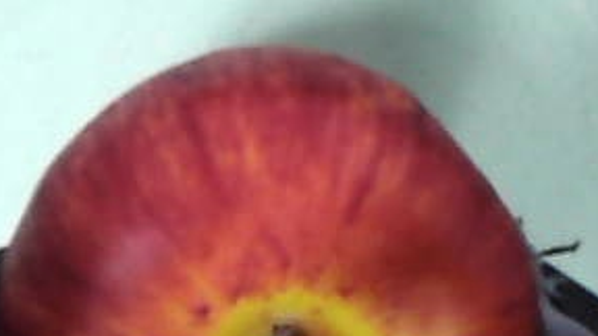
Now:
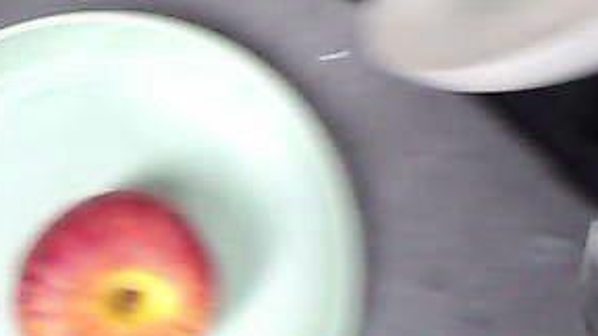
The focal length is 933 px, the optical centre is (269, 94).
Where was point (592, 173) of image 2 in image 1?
out of view
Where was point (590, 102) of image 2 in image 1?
out of view
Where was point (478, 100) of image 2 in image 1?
out of view
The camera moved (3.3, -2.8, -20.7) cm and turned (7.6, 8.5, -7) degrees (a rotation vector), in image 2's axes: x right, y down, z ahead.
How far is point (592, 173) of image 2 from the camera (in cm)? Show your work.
In image 1: out of view, so can't triangulate
Depth by eye ~ 39.1 cm
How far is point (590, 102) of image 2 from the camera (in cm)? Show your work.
In image 1: out of view, so can't triangulate
Depth by eye ~ 40.4 cm
